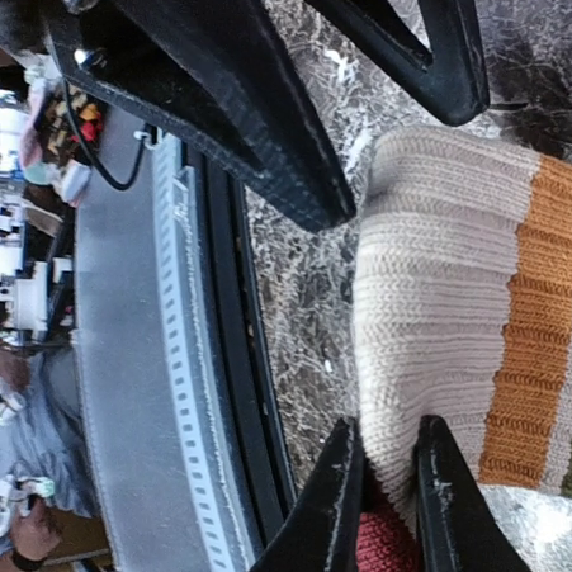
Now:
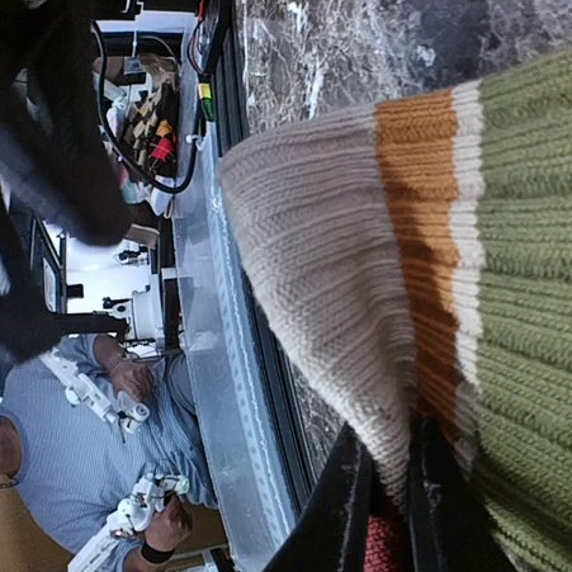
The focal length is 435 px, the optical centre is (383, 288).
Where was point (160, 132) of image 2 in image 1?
[85, 115]
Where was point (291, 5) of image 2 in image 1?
[330, 52]
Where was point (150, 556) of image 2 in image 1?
[21, 563]
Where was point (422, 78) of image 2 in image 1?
hidden
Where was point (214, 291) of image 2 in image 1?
[154, 296]
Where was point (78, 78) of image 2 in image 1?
moved
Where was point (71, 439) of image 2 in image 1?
out of view
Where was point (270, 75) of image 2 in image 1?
hidden
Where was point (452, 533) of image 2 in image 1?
on the gripper
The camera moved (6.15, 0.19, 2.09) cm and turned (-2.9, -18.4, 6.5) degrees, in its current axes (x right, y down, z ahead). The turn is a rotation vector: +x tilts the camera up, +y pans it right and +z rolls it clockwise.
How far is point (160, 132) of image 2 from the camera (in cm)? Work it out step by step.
Same point in image 1: (85, 115)
Lens distortion: too large to triangulate
Estimated depth ≈ 59.0 cm
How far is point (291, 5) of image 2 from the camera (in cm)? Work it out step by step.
Same point in image 1: (330, 52)
Lens distortion: too large to triangulate
Estimated depth ≈ 16.0 cm
